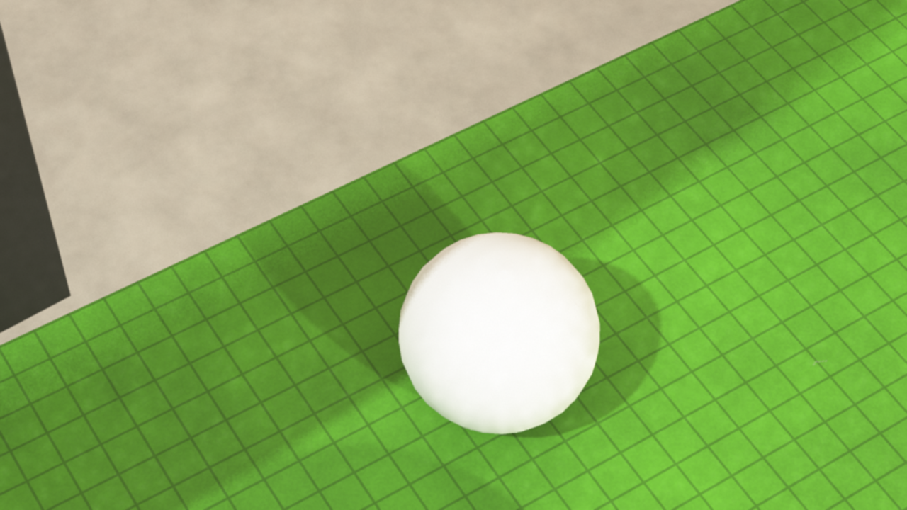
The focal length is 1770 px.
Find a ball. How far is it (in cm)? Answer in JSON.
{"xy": [499, 333], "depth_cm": 39.7}
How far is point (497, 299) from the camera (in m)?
0.399
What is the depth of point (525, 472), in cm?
42.6
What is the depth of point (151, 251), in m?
1.318
